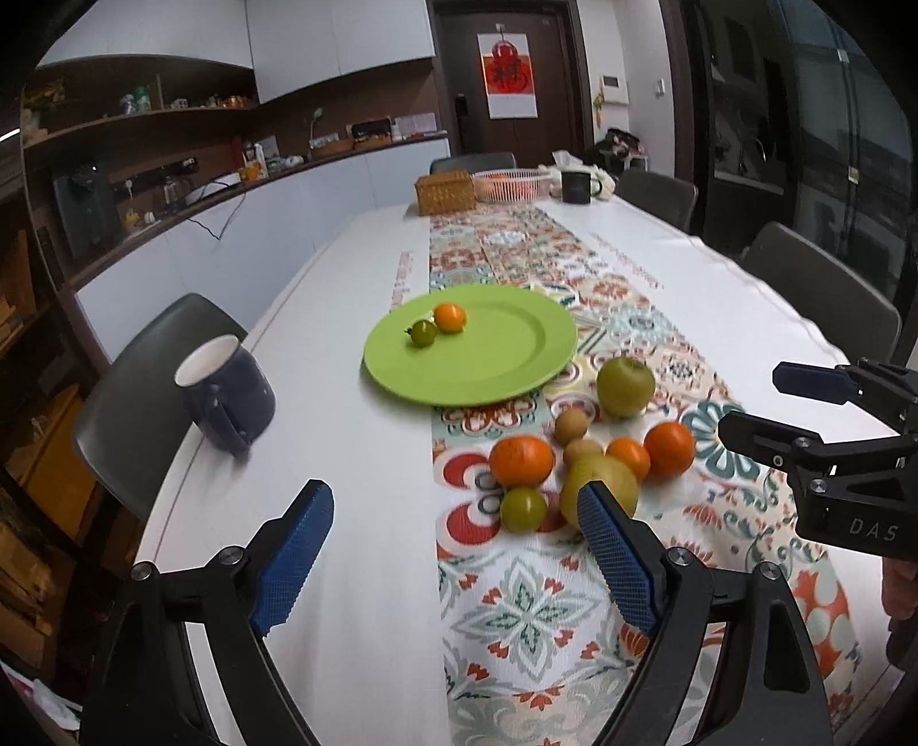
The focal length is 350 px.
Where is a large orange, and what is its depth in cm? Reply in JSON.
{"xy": [521, 459], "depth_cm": 21.1}
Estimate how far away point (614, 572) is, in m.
0.081
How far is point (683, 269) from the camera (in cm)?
48.1
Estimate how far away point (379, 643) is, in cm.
16.4
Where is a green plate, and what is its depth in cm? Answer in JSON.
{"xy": [517, 338], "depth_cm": 36.4}
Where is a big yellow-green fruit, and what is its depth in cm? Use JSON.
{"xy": [626, 384], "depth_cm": 24.4}
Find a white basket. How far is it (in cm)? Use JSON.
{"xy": [508, 185], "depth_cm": 86.9}
